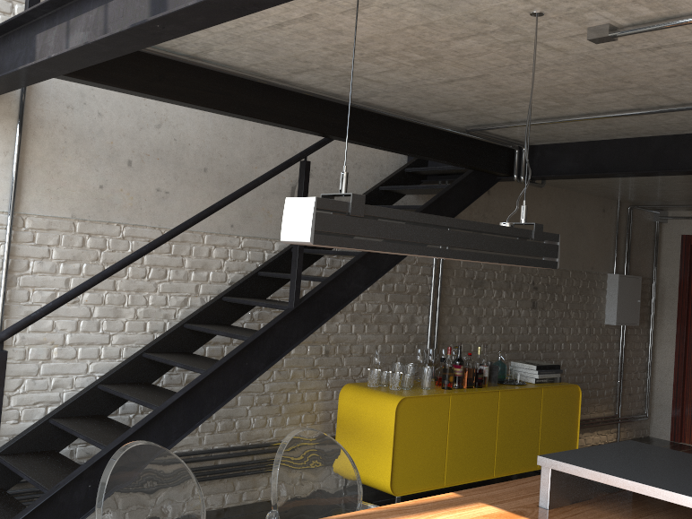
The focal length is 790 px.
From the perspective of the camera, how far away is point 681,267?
860 centimetres

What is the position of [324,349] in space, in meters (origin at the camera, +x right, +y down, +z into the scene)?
(-0.15, 0.62, 5.58)

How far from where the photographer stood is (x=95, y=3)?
2.77 metres

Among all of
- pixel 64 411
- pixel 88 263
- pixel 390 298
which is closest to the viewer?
pixel 64 411

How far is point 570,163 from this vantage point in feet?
16.4

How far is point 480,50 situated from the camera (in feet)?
10.3

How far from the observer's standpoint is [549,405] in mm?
6313

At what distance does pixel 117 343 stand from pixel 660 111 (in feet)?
10.3

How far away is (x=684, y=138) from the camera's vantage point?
4.46m

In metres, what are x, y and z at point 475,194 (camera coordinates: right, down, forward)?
(0.85, -0.42, 5.19)

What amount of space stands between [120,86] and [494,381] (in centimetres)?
378

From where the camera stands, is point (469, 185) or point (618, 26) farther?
point (469, 185)

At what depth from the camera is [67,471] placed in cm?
372

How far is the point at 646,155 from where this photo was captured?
4617 mm

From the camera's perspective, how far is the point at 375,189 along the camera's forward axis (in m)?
5.54

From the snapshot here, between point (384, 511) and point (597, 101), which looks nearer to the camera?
point (384, 511)

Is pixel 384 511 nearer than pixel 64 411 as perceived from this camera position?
Yes

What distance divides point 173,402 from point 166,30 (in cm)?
196

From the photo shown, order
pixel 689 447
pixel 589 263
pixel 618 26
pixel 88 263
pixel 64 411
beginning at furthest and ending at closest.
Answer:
pixel 689 447 → pixel 589 263 → pixel 88 263 → pixel 64 411 → pixel 618 26

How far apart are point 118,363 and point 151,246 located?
3.94 ft

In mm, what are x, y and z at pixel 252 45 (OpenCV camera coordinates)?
(-394, -902, 3301)

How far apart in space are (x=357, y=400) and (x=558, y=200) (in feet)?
10.4

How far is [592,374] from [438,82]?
5.11 meters
